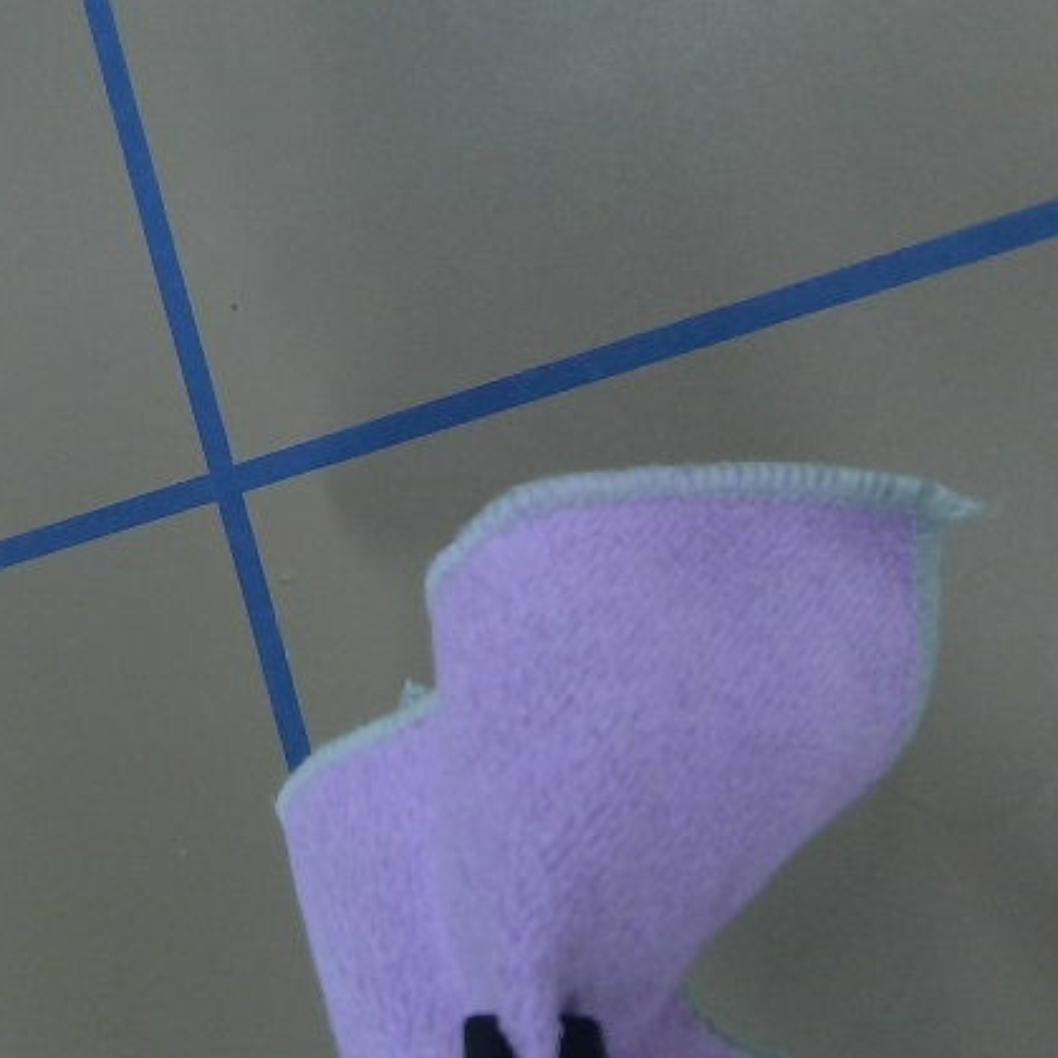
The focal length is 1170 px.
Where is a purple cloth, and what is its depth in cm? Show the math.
Pixel: (680, 652)
Opposite edges: (311, 761), (892, 761)
Apparent size = 892 - 311 = 581 px
True size: about 9.4 cm
Depth = focal length * true size / apparent size = 1170 * 9.4 / 581 = 18.9 cm
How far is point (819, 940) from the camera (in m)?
0.350
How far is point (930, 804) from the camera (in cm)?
34.2
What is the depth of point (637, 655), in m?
0.176
